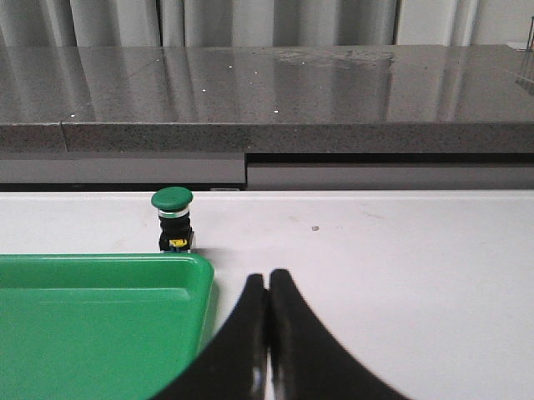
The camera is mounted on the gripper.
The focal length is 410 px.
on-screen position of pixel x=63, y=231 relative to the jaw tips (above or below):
Above.
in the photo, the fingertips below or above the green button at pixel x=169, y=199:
Below.
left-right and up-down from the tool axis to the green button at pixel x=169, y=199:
9.2cm to the left; 7.1cm down.
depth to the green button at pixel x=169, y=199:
38.1cm.
